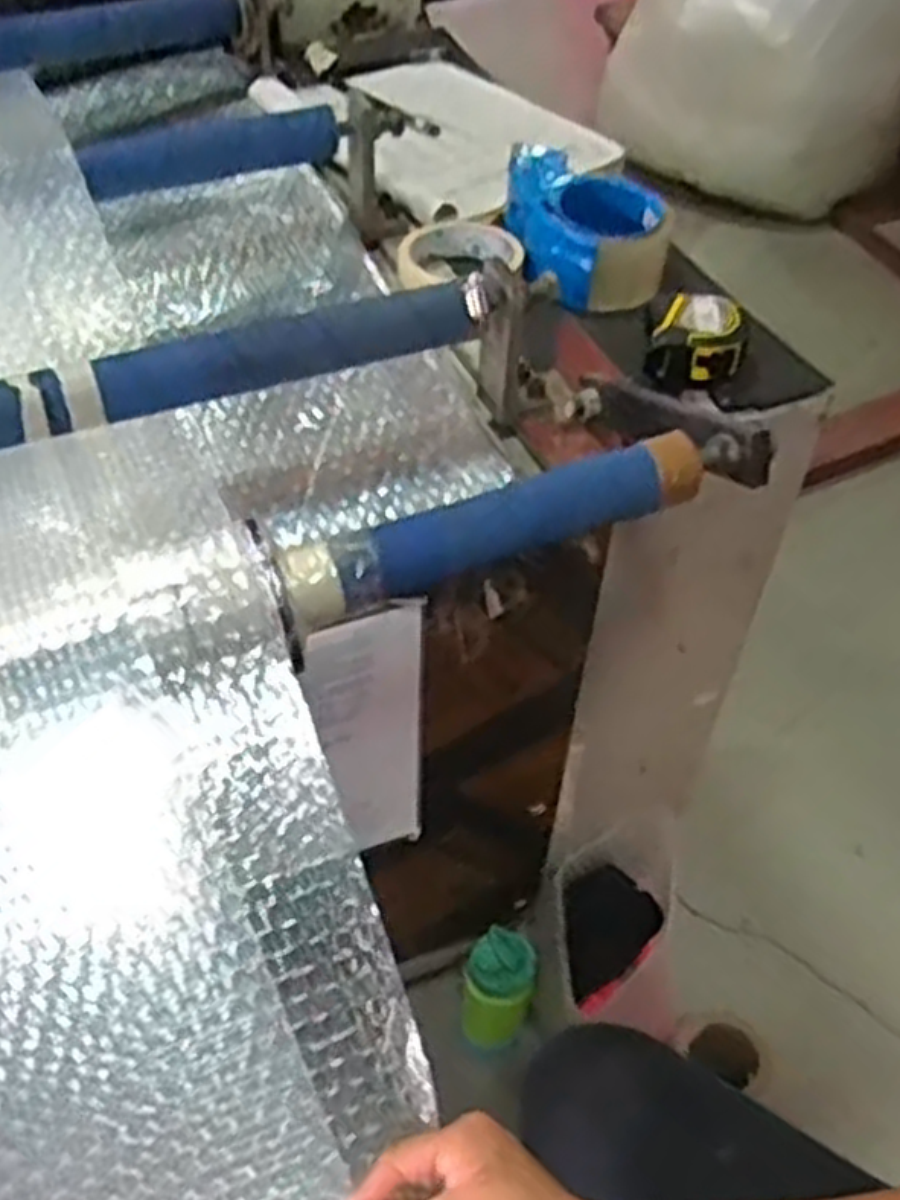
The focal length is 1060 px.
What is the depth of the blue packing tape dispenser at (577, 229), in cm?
79.9
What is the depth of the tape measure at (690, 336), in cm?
73.9
